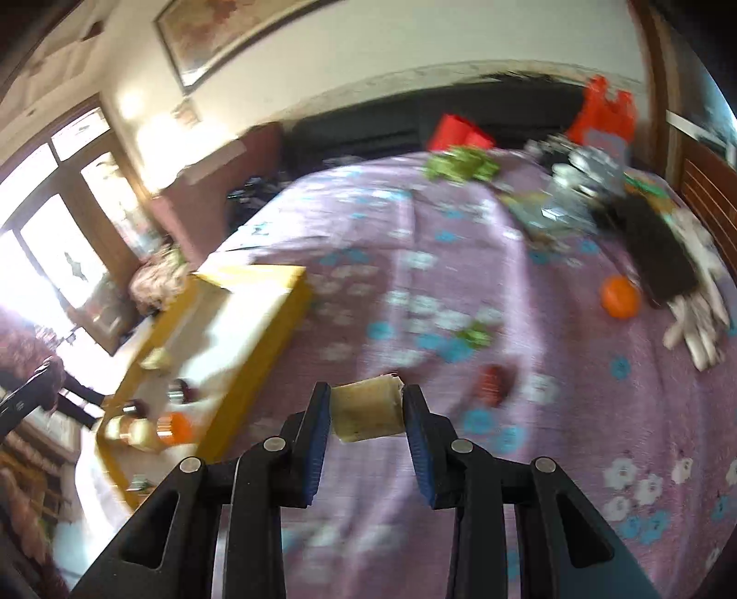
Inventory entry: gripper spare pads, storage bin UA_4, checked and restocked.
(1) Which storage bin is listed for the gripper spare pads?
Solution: UA_4
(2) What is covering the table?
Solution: A purple cloth with a flower pattern.
(3) Estimate the real-world distance between the pale fruit chunk at pixel (367,409) and the purple flowered cloth at pixel (575,414). [cm]
Solution: Approximately 15.7cm.
(4) Could you check which is nearer to the camera, the pale fruit chunk at pixel (367,409) or the surface at (595,237)?
Solution: The pale fruit chunk at pixel (367,409).
(5) Where along the depth axis is the surface at (540,173), counting from the camera, in cm?
Solution: Approximately 36.7cm.
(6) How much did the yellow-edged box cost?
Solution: The photo can't tell me what the box cost.
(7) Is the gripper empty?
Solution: No, it's holding something.
